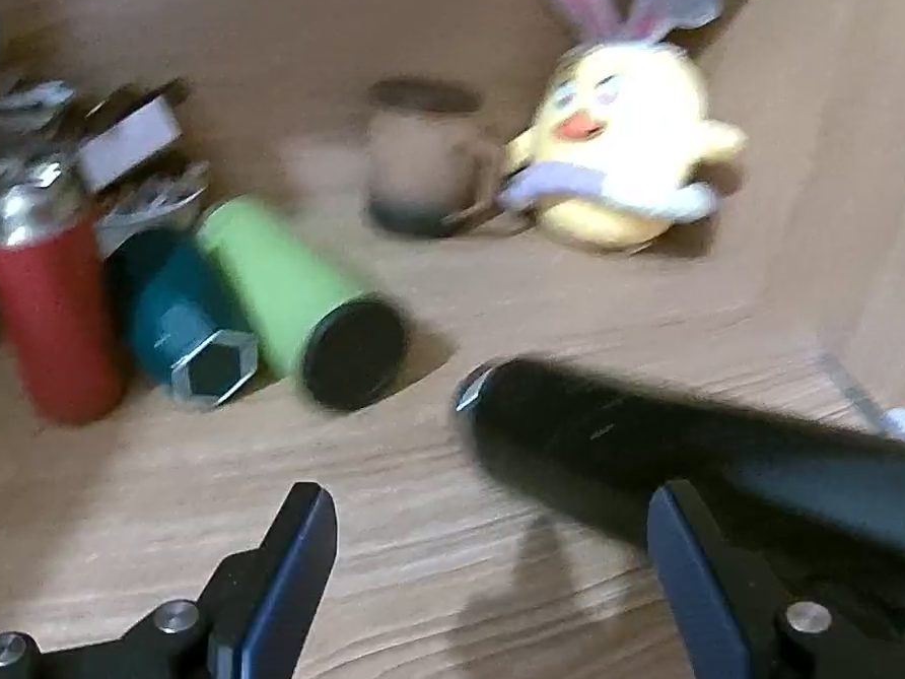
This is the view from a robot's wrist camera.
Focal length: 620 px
<question>Using top-left origin pixel coordinates, which of the green cup or the brown mug has the maximum vertical coordinate?</question>
<answer>the green cup</answer>
<question>Cropping steadily from the right border, which object starts losing pixels first: the red flask or the green cup?</question>
<answer>the green cup</answer>
<question>Does a leftward nudge carry the red flask toward the centre or away from the centre of the image?</question>
<answer>away from the centre</answer>
<question>When a scanner sweeps this picture from top to bottom, does it reach the brown mug later than the green cup?</question>
<answer>no</answer>
<question>Suppose the brown mug were placed in the red flask's spot. Would it appear smaller in the camera image than it does now?</question>
<answer>no</answer>
